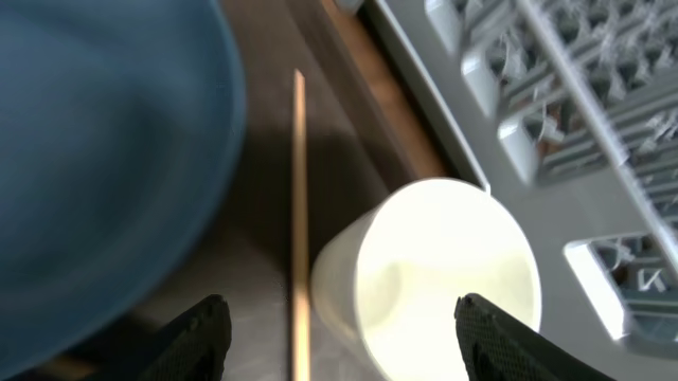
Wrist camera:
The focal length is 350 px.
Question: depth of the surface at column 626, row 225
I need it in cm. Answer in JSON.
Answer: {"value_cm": 14.9}

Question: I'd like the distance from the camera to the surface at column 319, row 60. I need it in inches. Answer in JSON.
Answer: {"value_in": 8.4}

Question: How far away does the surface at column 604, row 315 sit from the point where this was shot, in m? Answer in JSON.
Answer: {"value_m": 0.176}

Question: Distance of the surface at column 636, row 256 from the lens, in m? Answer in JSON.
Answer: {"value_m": 0.262}

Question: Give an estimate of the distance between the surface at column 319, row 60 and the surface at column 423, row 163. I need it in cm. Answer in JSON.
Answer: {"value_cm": 9.2}

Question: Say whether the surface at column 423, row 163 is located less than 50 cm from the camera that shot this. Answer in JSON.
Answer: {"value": true}

